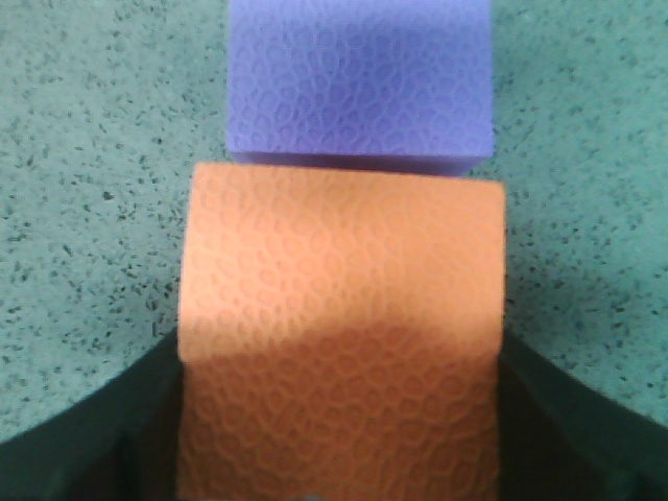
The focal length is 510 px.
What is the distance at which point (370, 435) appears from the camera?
0.301 ft

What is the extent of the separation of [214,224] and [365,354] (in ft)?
0.120

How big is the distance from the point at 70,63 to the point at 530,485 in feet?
0.596

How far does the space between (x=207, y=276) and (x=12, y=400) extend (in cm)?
11.8

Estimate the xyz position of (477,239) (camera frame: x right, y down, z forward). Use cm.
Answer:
(2.7, 0.2, 9.7)

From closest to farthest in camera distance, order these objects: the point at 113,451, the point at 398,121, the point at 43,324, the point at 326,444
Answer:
the point at 113,451 → the point at 326,444 → the point at 398,121 → the point at 43,324

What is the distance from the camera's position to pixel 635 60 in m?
0.180

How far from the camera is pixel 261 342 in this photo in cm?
9.3

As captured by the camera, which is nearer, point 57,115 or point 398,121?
point 398,121

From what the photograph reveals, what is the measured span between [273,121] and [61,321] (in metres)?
0.107

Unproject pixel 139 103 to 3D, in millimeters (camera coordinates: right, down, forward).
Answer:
(-67, -42, 175)

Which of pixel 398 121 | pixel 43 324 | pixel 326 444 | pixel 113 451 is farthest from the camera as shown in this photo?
pixel 43 324

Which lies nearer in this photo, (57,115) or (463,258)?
(463,258)

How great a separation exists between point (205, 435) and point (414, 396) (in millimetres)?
38

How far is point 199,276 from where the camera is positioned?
0.094 metres

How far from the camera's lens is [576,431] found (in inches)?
2.79

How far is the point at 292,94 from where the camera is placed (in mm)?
116

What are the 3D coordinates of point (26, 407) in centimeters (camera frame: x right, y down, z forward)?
(-9.9, 5.8, 16.6)

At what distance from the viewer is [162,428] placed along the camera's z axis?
0.266 feet

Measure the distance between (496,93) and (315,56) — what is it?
0.086 meters

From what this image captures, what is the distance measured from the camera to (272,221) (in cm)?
9.6

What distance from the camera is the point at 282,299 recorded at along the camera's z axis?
0.094 meters
